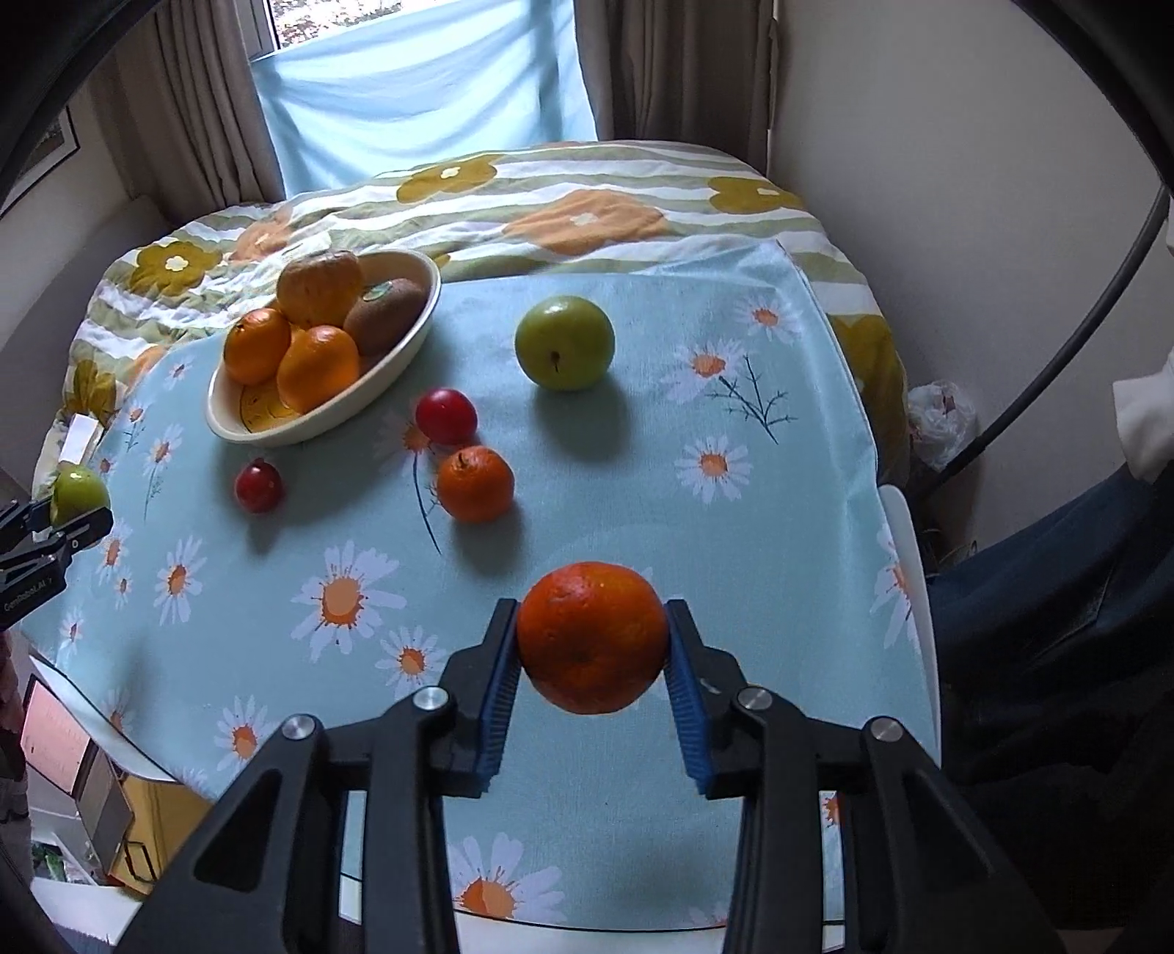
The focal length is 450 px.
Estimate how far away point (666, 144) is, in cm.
94.1
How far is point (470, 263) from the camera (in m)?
0.61
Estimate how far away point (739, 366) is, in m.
0.26
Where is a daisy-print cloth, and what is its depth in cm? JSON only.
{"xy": [719, 465], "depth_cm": 22.6}
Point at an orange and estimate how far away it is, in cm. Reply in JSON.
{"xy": [593, 624], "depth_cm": 9.8}
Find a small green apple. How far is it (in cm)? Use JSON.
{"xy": [564, 343], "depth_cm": 22.2}
